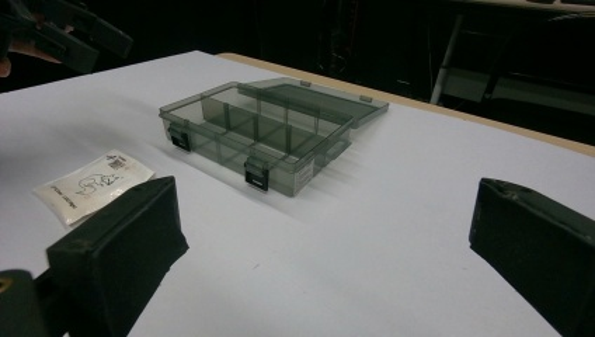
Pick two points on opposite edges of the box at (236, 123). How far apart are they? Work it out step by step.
Actual size ~ 22.2 cm
Edges: (164, 106), (343, 150)
Apparent size = sqrt((343 - 164)**2 + (150 - 106)**2) = 184 px
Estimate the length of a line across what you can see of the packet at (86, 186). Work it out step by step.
Actual size ~ 9.2 cm
Edges: (51, 209), (132, 158)
Apparent size = sqrt((132 - 51)**2 + (209 - 158)**2) = 96 px
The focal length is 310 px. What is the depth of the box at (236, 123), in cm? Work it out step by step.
Distance from the camera = focal length * actual size / apparent size = 310 * 22.2 / 184 = 37.4 cm
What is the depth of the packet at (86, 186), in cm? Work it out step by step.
Distance from the camera = focal length * actual size / apparent size = 310 * 9.2 / 96 = 29.7 cm
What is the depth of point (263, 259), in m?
0.237
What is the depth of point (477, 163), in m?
0.361
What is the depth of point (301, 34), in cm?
173.7
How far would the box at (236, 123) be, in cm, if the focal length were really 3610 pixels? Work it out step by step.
Distance from the camera = focal length * actual size / apparent size = 3610 * 22.2 / 184 = 435.6 cm
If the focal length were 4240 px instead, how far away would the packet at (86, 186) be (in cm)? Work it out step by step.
Distance from the camera = focal length * actual size / apparent size = 4240 * 9.2 / 96 = 406.3 cm
